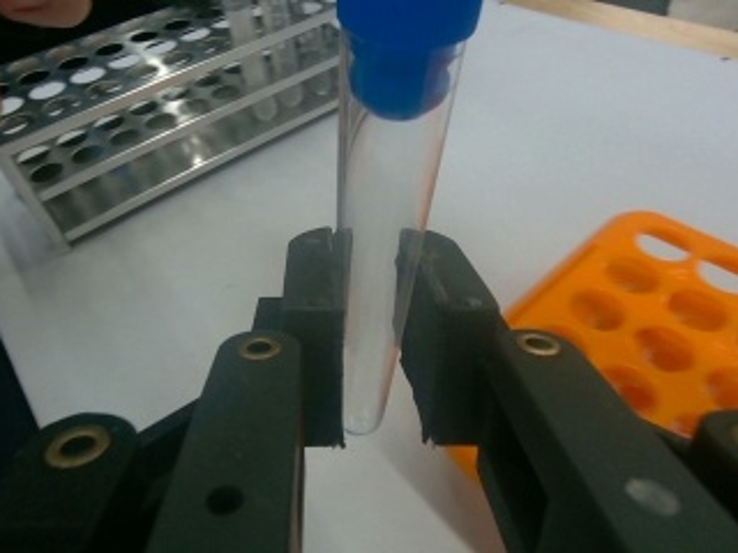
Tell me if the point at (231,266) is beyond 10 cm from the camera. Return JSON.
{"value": true}
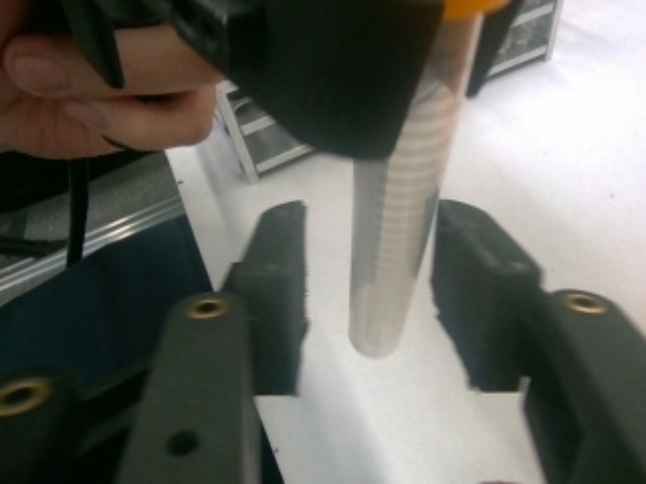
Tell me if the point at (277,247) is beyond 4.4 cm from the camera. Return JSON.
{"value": true}
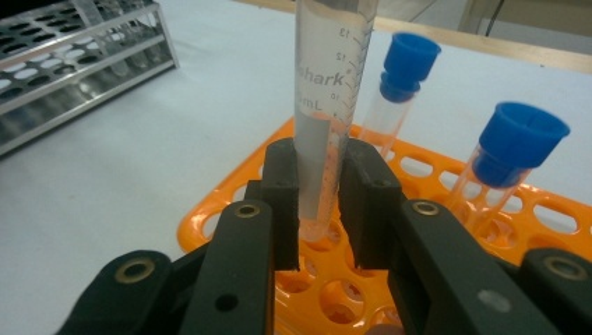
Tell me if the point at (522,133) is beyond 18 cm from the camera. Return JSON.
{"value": false}
